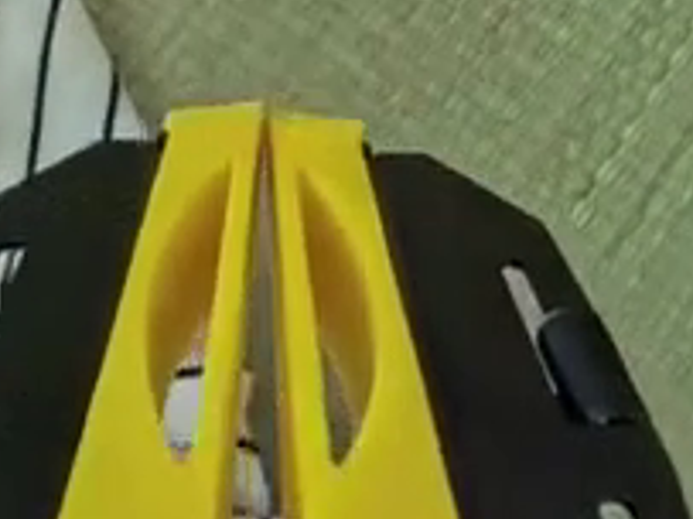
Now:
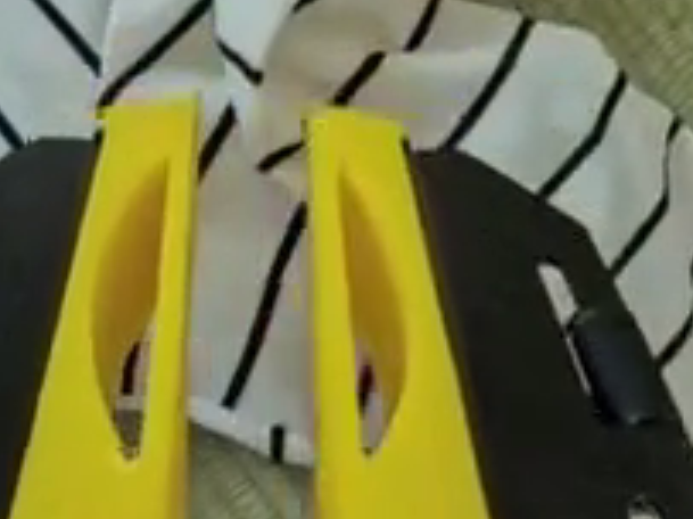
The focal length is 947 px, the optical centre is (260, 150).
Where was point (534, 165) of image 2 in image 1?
out of view
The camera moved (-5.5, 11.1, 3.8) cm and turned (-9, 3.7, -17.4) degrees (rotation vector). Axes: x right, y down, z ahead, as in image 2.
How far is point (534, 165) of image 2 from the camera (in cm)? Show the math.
In image 1: out of view, so can't triangulate
Estimated depth ≈ 23.7 cm
